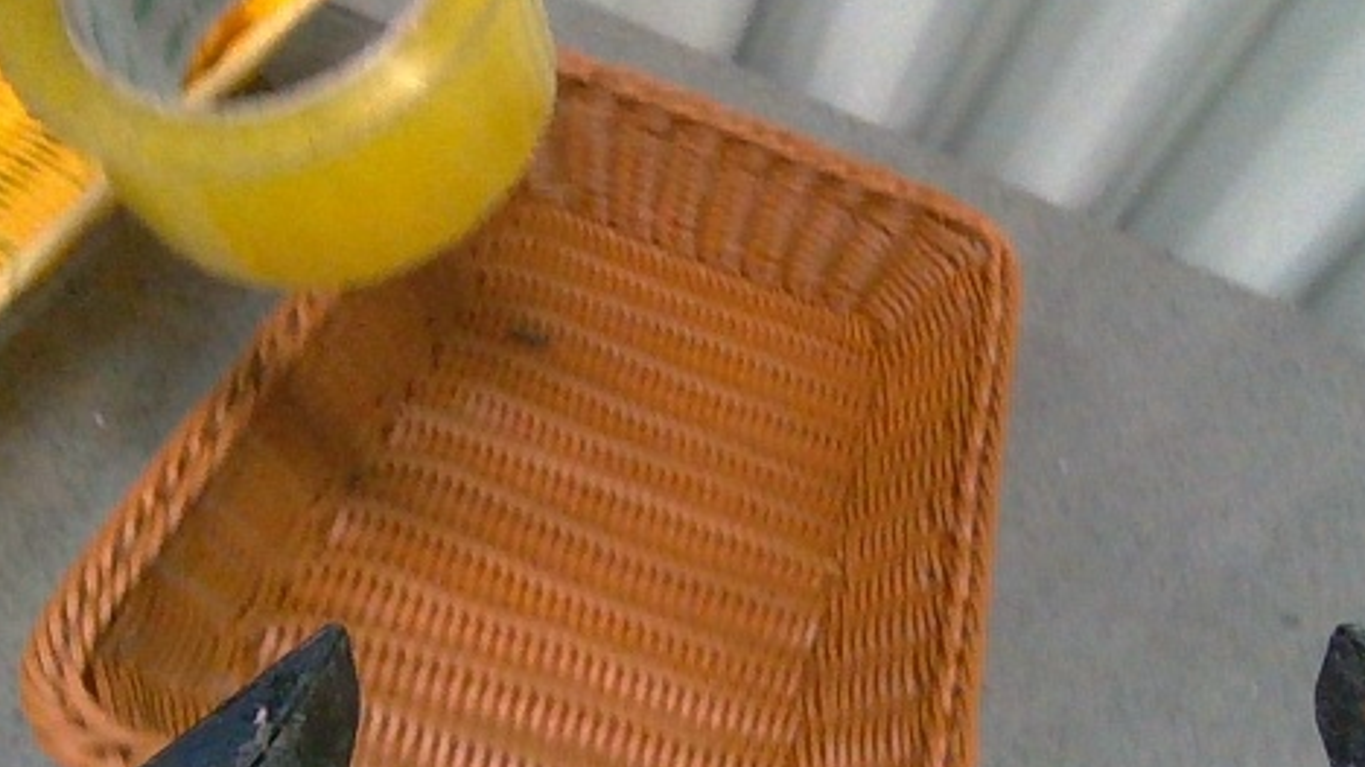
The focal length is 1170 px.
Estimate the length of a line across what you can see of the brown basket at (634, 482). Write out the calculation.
Actual size ≈ 23.7 cm
Edges: (228, 377), (979, 673)
Size in pixels = √((979 - 228)² + (673 - 377)²) = 807 px
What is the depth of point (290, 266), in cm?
24.3
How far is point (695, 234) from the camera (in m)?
0.510
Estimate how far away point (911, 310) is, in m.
0.506
